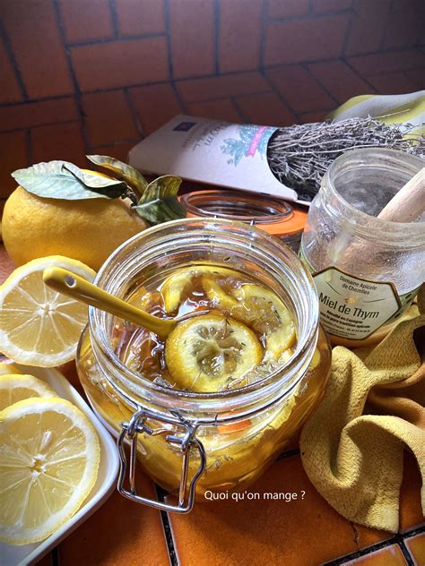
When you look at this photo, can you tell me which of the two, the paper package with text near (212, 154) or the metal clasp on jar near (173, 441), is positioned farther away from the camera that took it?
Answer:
paper package with text
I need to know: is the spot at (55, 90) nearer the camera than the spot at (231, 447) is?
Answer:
no
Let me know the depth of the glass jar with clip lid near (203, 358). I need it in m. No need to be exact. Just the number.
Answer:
0.35
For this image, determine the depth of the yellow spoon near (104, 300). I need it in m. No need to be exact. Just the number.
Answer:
0.32
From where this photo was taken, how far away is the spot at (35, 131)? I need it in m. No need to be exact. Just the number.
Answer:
0.61
